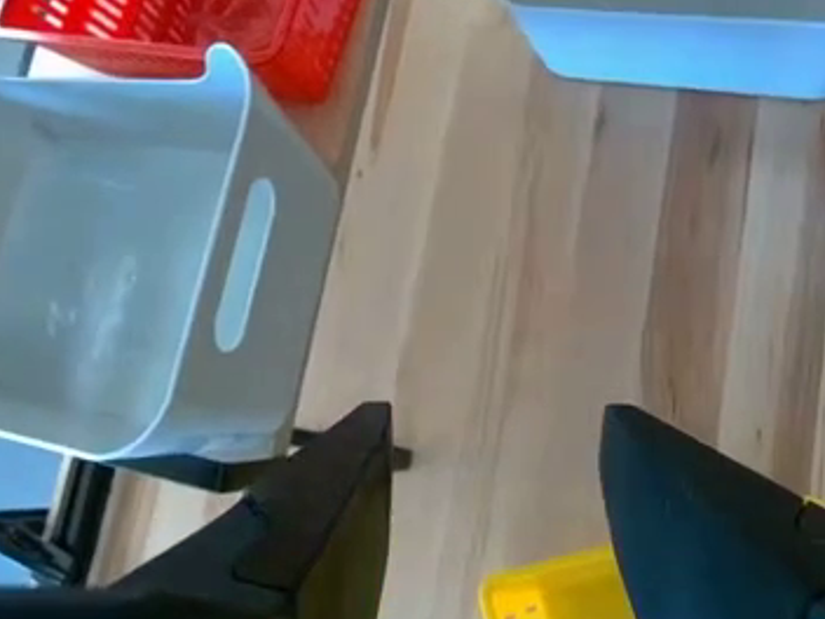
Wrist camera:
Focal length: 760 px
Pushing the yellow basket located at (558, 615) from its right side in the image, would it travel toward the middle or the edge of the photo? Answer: The middle
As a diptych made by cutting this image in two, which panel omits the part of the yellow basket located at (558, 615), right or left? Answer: Left
